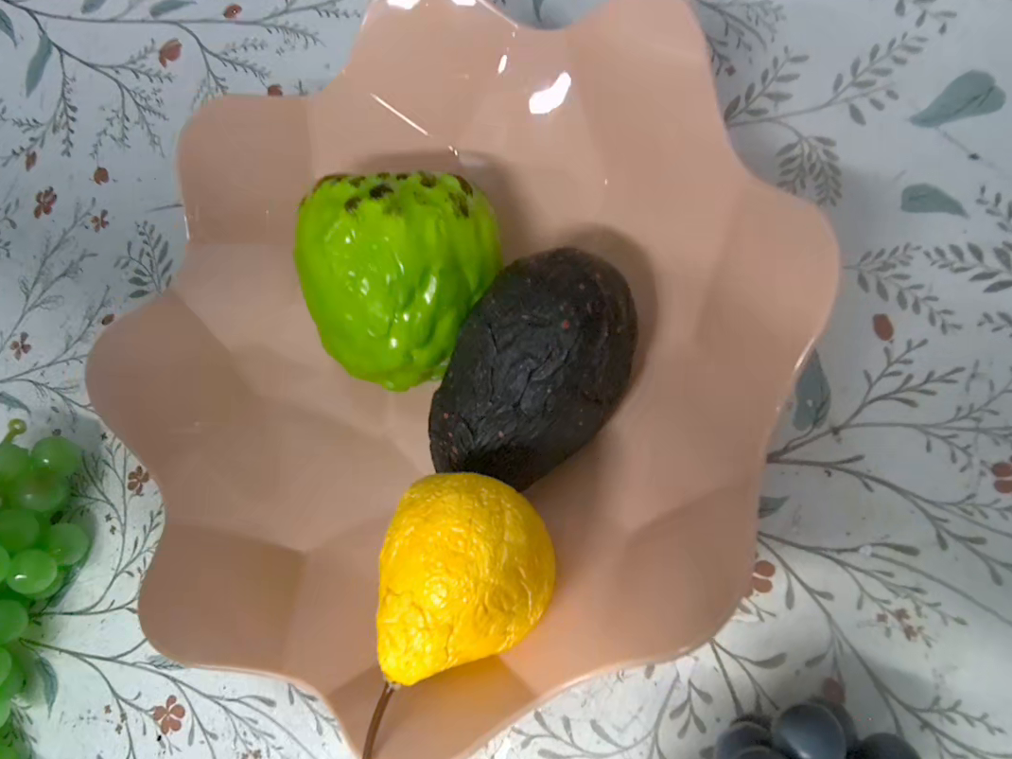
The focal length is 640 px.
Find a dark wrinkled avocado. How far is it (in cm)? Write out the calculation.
Position in the image: (535, 369)
Opposite edges: (457, 339), (619, 406)
Apparent size = √((619 − 457)² + (406 − 339)²) = 175 px
True size ≈ 5.8 cm
Distance = focal length × true size / apparent size = 640 × 5.8 / 175 = 21.2 cm
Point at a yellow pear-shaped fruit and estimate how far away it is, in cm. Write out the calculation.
Position in the image: (460, 578)
Opposite edges: (379, 580), (556, 580)
Apparent size = 556 − 379 = 177 px
True size ≈ 5.3 cm
Distance = focal length × true size / apparent size = 640 × 5.3 / 177 = 19.2 cm
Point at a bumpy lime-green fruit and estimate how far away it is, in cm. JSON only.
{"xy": [397, 281], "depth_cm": 20.6}
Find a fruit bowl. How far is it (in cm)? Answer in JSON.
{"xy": [244, 463], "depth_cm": 24.8}
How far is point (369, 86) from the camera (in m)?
0.243
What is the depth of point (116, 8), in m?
0.369
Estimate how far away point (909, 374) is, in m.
0.226
